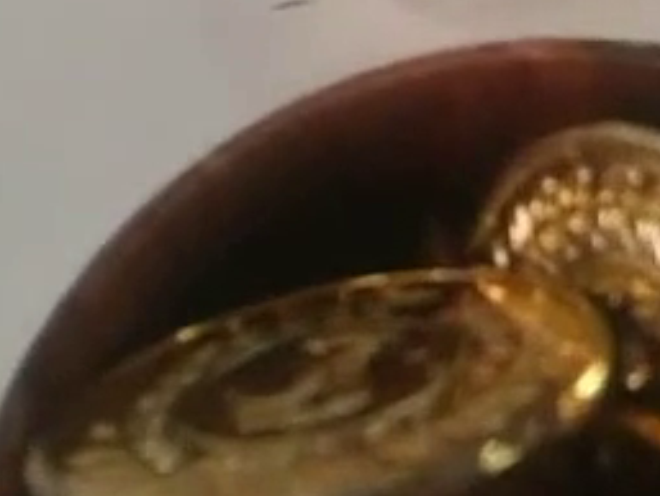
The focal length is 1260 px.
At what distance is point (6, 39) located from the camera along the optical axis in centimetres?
21.3

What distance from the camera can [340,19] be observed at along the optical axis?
0.200 metres

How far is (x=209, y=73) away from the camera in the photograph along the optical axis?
199mm

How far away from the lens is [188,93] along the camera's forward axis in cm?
19.7

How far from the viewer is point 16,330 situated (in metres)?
0.179

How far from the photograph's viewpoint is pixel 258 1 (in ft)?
0.674

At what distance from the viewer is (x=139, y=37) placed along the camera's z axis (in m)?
0.207

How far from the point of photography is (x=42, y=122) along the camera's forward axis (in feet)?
0.659
